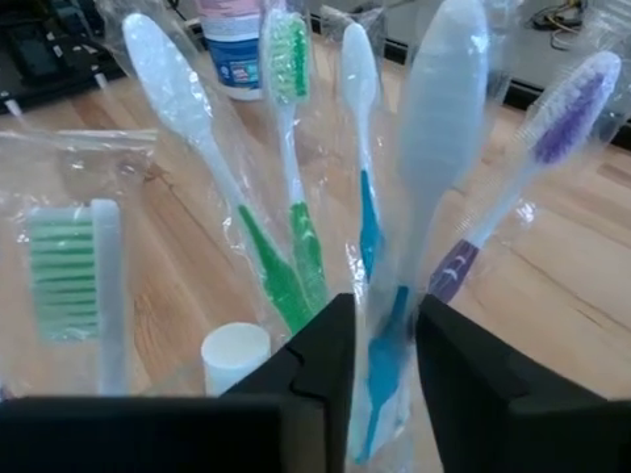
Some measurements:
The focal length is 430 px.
Looking at the gripper, you'd find the green toothbrush near <284, 38> off to the left in this shot.
The displacement taking the green toothbrush near <284, 38> to the white toothbrush near <360, 78>, expressed in the camera's left/right, up/down and forward/back, is 2.5 cm to the right, 0.6 cm down and 1.9 cm forward.
